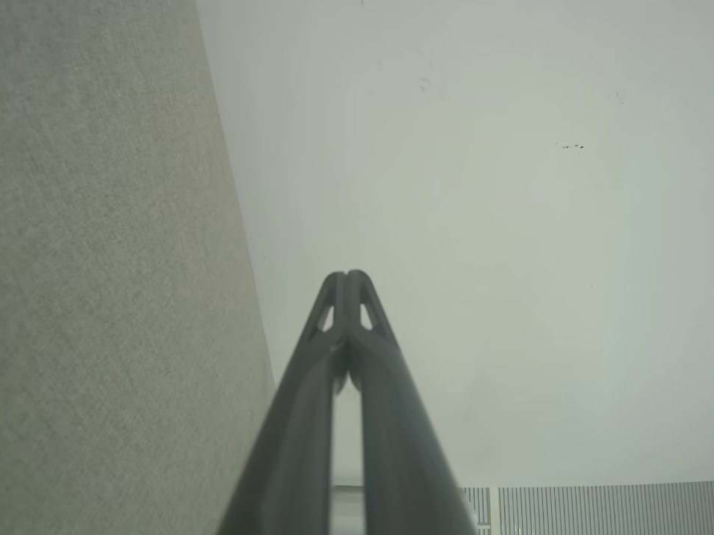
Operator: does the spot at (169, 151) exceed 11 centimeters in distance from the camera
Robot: yes
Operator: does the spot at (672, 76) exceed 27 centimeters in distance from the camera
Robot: yes
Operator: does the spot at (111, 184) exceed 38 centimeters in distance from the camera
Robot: no
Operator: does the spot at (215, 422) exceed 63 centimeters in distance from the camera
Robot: no
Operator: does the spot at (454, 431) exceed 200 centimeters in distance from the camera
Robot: no
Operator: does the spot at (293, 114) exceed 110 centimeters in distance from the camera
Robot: no
